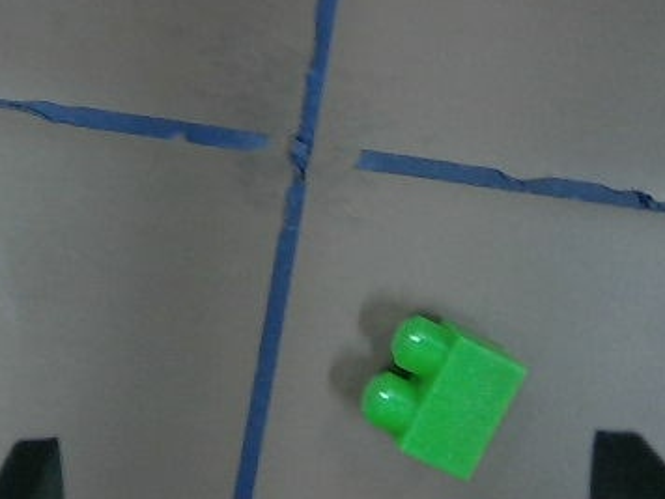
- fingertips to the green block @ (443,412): 27 cm
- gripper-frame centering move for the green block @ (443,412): right: 8 cm, down: 10 cm
